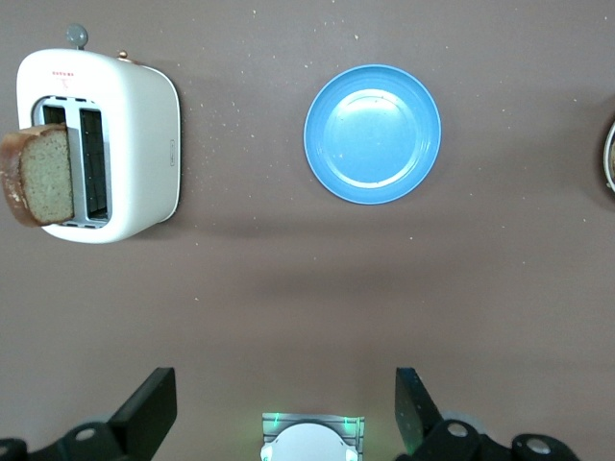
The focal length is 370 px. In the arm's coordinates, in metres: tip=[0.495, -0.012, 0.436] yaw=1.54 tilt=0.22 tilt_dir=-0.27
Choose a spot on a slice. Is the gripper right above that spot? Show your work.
Slice: pixel (35, 157)
Where the gripper would land: (319, 190)
Gap right in the image ≈ -0.283 m
Gap up in the image ≈ 0.075 m
Image right, in the arm's axes = (cos(yaw), sin(yaw)) = (cos(1.54), sin(1.54)) = (0.031, 1.000)
Image up, in the arm's axes = (-sin(yaw), cos(yaw)) = (-1.000, 0.031)
Move = gap right · image right + gap up · image up = -0.283 · (0.031, 1.000) + 0.075 · (-1.000, 0.031) = (-0.084, -0.281) m
New position = tip + move = (0.495, -0.012) + (-0.084, -0.281) = (0.411, -0.293) m
Distance to move = √((-0.084)² + (-0.281)²) = 0.293 m
Lined up (within 0.02 m)? 0.293 ≥ 0.02, so no
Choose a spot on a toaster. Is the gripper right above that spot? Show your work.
Toaster: pixel (116, 105)
Where the gripper would land: (319, 190)
Gap right in the image ≈ -0.219 m
Gap up in the image ≈ 0.127 m
Image right, in the arm's axes = (cos(yaw), sin(yaw)) = (cos(1.54), sin(1.54)) = (0.031, 1.000)
Image up, in the arm's axes = (-sin(yaw), cos(yaw)) = (-1.000, 0.031)
Move = gap right · image right + gap up · image up = -0.219 · (0.031, 1.000) + 0.127 · (-1.000, 0.031) = (-0.134, -0.215) m
New position = tip + move = (0.495, -0.012) + (-0.134, -0.215) = (0.361, -0.227) m
Distance to move = √((-0.134)² + (-0.215)²) = 0.253 m
Lined up (within 0.02 m)? 0.253 ≥ 0.02, so no
